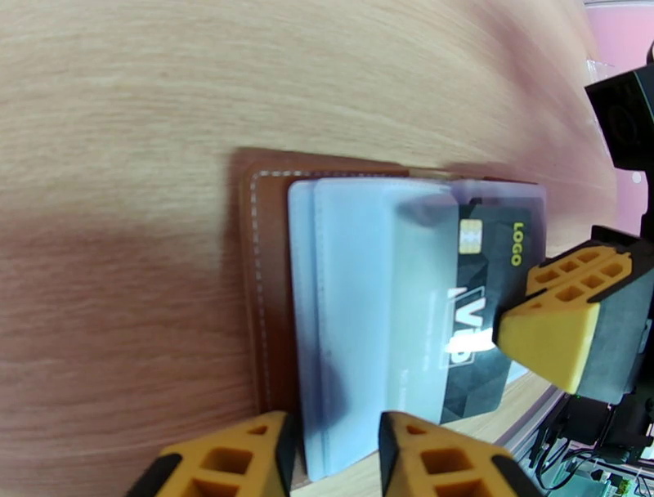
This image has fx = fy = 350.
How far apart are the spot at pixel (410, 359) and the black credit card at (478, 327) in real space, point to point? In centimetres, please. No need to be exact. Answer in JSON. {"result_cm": 3}
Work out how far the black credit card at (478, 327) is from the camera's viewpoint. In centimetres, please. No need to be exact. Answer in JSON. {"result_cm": 12}
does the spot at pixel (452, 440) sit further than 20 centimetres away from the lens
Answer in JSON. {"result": false}
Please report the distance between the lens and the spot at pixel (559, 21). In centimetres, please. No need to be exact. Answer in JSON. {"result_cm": 23}
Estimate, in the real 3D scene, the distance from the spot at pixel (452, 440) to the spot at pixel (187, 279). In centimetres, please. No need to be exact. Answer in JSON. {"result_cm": 7}
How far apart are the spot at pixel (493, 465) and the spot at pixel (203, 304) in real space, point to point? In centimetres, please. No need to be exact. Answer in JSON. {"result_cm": 8}
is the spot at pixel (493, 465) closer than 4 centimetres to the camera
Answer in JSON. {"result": false}
